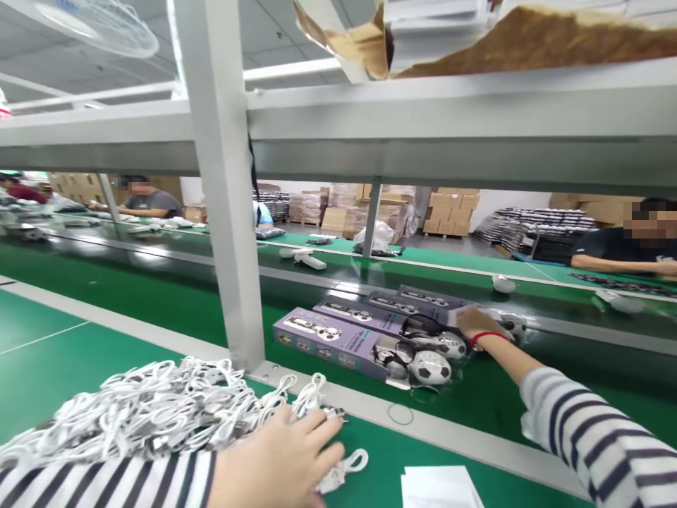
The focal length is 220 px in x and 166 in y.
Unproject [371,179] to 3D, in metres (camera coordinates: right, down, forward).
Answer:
(0.142, -0.426, 0.955)

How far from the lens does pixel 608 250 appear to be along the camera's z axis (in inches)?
45.78

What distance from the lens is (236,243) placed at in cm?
27.8

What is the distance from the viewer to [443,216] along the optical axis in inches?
205.23

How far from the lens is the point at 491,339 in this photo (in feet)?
1.128

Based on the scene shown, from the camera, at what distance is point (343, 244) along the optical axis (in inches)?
53.16

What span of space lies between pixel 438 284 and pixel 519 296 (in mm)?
271

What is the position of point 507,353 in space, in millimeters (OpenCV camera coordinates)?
(242, 189, 306)

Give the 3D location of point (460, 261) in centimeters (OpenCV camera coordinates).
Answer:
(64.5, 5.2, 114.4)

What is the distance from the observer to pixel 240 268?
0.292 meters

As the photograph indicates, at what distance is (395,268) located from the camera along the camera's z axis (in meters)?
1.092

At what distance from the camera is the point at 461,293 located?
31.91 inches

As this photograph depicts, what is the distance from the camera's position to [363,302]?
533 mm
